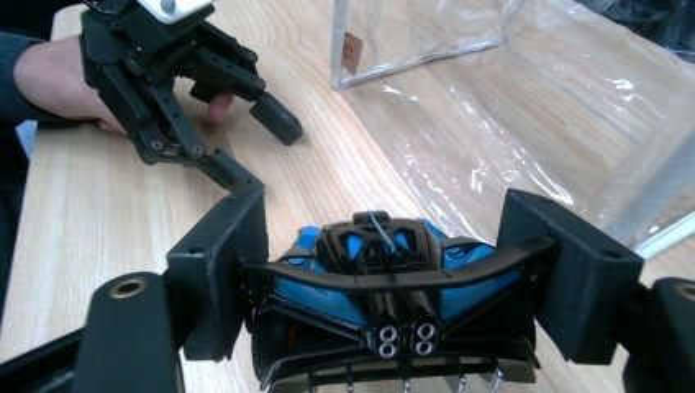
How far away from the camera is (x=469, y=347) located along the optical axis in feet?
0.256

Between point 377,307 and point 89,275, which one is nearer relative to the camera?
point 377,307

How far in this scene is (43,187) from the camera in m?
0.254

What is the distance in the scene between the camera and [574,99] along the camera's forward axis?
322mm

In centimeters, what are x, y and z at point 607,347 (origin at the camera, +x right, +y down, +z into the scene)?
(5.4, 3.2, 7.4)

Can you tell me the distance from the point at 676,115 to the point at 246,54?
36.4 centimetres

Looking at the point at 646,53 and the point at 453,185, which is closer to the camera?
the point at 453,185

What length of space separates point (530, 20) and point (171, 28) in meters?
0.400

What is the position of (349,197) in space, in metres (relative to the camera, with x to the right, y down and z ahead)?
(0.002, 0.001, 0.250)

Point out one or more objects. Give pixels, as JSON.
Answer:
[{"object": "clear plastic box", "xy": [492, 99]}]

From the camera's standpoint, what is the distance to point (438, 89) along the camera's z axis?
1.076ft

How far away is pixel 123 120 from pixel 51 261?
10.0 cm

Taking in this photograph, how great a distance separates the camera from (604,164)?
0.886 feet

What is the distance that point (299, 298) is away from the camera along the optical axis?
78mm

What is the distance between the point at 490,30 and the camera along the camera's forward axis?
39.5cm

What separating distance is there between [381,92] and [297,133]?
0.336 ft

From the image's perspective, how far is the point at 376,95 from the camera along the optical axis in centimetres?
32.2

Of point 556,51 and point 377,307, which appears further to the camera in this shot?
point 556,51
